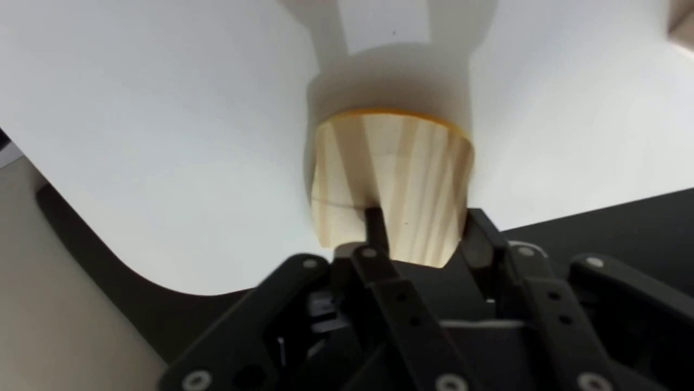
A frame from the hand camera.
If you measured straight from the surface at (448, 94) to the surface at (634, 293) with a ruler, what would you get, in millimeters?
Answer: 86 mm.
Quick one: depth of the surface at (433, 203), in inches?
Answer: 6.2 in.
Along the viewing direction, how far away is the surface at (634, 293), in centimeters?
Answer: 10.6 cm.
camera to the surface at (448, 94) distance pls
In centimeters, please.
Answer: 14.8 cm.
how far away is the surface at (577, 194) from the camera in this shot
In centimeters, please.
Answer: 16.7 cm.
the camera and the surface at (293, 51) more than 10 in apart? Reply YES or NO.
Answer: NO.
